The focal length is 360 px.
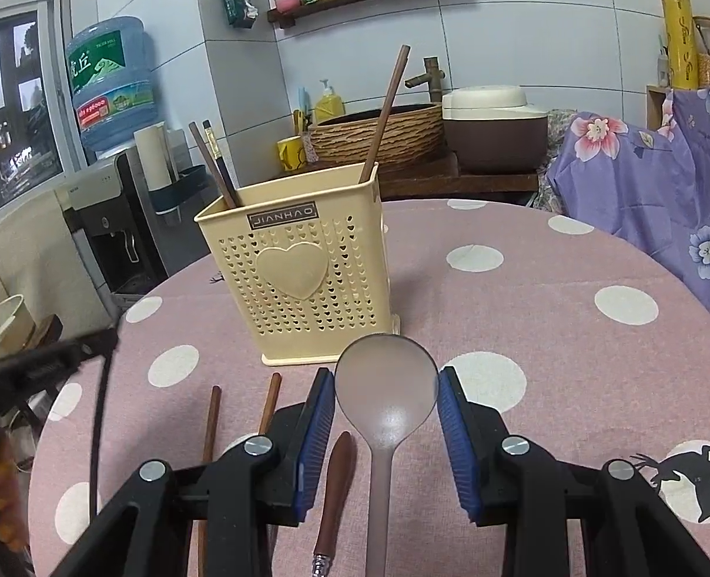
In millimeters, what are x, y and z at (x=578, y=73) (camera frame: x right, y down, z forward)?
(699, -697, 842)

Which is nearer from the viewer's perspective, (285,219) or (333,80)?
(285,219)

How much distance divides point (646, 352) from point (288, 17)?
1.329 metres

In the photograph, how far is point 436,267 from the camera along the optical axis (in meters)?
0.428

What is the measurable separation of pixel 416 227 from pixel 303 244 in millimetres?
315

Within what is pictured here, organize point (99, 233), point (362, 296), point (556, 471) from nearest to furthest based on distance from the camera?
point (556, 471)
point (362, 296)
point (99, 233)

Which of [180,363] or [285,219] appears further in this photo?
[180,363]

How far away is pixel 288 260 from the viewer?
268 millimetres

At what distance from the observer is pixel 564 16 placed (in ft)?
2.455

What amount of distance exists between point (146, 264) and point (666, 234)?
1.277 metres

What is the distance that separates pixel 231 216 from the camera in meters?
0.253

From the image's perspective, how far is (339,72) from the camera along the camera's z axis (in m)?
1.091

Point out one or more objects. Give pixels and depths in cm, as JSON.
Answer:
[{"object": "rice cooker", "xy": [495, 126], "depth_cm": 62.6}, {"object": "cream perforated utensil holder", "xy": [302, 276], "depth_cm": 27.5}, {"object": "woven basket", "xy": [415, 137], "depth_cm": 79.6}, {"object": "translucent grey rice spoon", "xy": [382, 417], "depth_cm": 11.1}, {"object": "wooden-handled metal spoon", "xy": [321, 553], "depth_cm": 16.9}]

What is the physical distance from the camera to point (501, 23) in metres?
0.841

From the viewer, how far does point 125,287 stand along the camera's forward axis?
39.50 inches

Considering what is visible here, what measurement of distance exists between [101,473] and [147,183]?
0.789 metres

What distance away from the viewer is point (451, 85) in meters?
1.015

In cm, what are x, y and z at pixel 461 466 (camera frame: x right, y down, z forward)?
(2.6, 4.5, 8.0)
